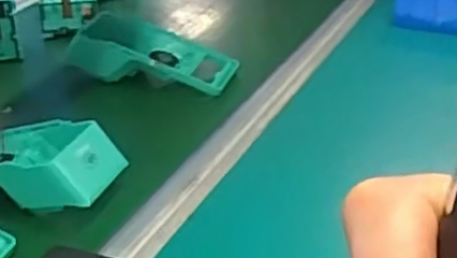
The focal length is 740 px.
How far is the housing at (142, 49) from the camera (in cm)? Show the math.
Edge pixels: (72, 39), (233, 79)
Physical size ≈ 18.3 cm
Size in the image = √((233 − 72)² + (79 − 39)²) = 166 px
Distance from the camera = focal length × physical size ÷ size in the image = 740 × 18.3 ÷ 166 = 81.6 cm
